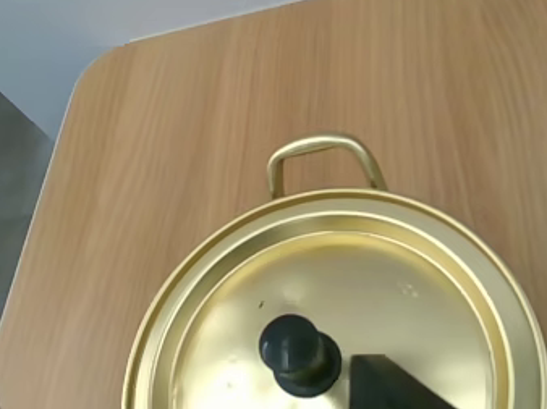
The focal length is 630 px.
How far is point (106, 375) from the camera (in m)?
0.37
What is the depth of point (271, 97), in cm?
43.7
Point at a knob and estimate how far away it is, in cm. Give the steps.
Position in the image: (298, 351)
Opposite edges: (267, 324), (330, 386)
Size in the image = sqrt((330 - 267)**2 + (386 - 324)**2) = 88 px
True size ~ 3.3 cm
Distance = focal length * true size / size in the image = 630 * 3.3 / 88 = 23.6 cm
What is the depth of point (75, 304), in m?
0.41
